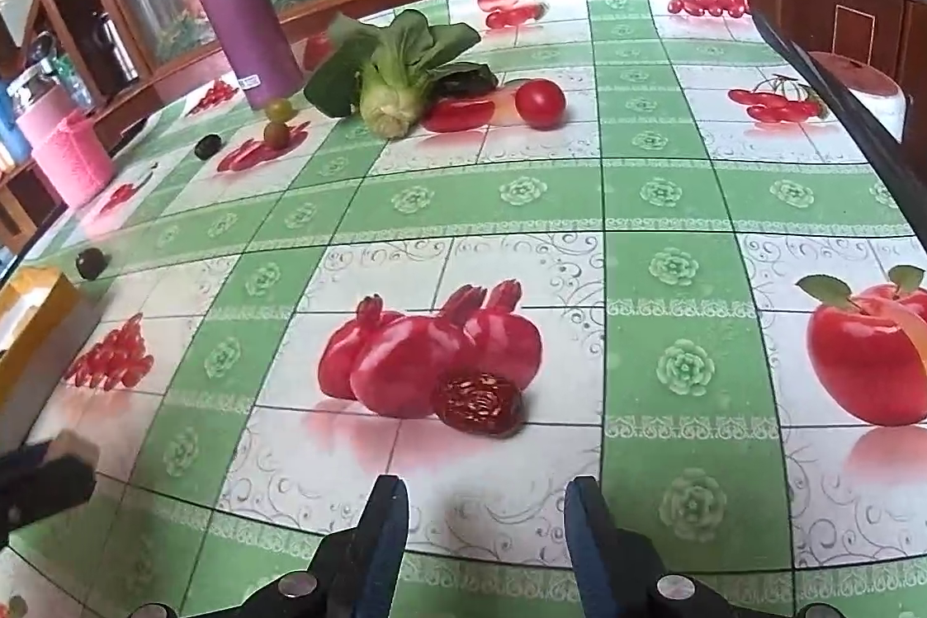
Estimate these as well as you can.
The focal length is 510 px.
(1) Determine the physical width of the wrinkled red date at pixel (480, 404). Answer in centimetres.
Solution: 2.1 centimetres
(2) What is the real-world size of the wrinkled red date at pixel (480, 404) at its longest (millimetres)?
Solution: 30 millimetres
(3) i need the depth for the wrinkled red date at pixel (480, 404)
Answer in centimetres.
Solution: 16.4 centimetres
